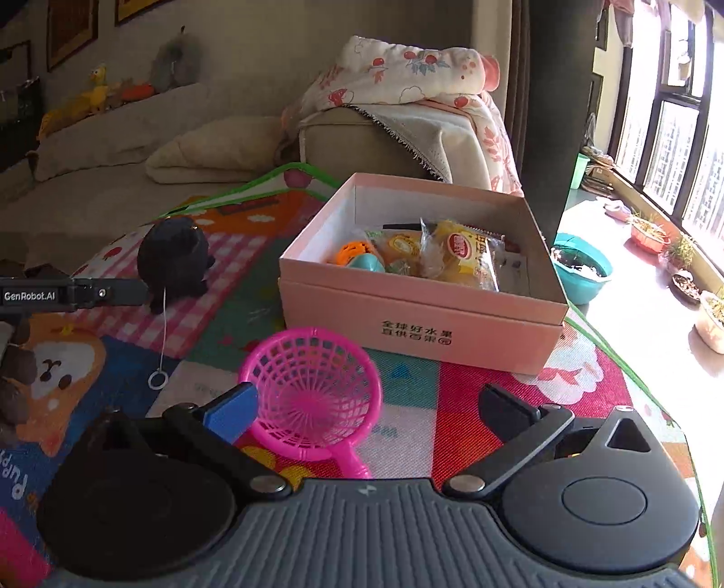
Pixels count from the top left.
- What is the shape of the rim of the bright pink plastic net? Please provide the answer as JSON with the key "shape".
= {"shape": "round"}
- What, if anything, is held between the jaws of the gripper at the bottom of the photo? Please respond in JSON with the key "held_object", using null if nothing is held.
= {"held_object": null}
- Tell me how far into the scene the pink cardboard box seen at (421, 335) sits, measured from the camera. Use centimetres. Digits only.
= 23
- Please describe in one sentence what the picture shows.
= A gripper faces a colourful patterned cloth bearing a pink box of packaged items and a pink plastic net scoop, in a room with a sofa and a bright, plant-lined window area.
